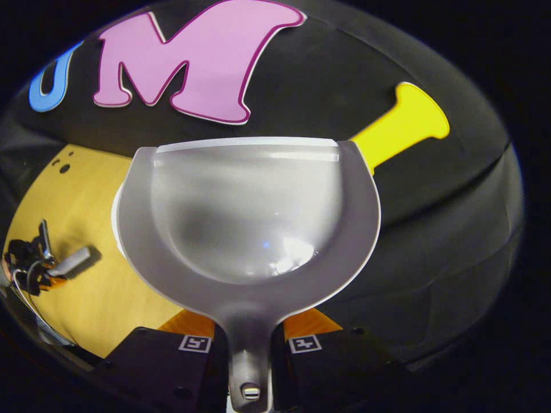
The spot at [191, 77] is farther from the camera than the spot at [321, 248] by 7.8cm.
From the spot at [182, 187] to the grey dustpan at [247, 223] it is 6.6cm.
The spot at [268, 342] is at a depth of 7.5cm.
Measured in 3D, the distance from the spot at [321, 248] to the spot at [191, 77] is 35.3cm.
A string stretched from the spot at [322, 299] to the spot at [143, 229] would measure 13.9cm.
